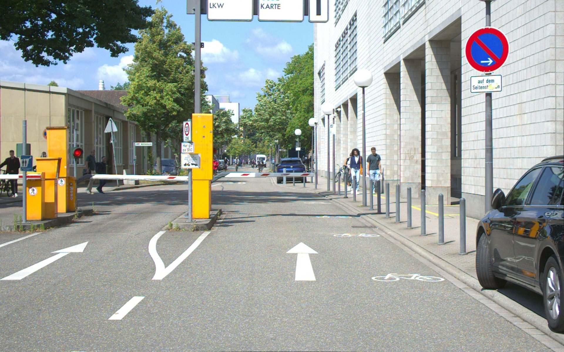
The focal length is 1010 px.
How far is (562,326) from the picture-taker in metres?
8.21

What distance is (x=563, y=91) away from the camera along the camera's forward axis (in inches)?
653

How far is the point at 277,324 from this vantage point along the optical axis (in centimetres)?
890

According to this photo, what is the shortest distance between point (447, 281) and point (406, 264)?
1.96 metres

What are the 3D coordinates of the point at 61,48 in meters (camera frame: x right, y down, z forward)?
(-8.25, -4.67, 38.03)

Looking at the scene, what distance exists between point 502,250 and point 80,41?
95.8 feet

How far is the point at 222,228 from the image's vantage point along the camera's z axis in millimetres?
20486

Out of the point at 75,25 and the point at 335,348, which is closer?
the point at 335,348

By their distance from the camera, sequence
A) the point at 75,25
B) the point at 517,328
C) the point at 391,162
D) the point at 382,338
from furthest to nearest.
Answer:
the point at 391,162, the point at 75,25, the point at 517,328, the point at 382,338

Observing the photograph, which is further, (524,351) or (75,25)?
(75,25)

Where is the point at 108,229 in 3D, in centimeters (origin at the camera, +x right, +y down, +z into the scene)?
(-344, 113, 2017)

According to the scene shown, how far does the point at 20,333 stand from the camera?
28.0ft

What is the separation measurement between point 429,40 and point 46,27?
14.9m

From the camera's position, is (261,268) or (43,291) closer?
(43,291)

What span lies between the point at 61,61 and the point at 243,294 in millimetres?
28922

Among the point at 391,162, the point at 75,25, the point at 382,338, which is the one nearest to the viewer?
the point at 382,338

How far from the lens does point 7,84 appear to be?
49922 millimetres

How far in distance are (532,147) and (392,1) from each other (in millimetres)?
22172

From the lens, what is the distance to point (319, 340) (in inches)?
326

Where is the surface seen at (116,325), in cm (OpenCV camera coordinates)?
(-145, 135, 891)

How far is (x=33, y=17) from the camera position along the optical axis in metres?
36.7

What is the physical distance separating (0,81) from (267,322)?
142ft

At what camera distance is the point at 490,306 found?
33.9ft
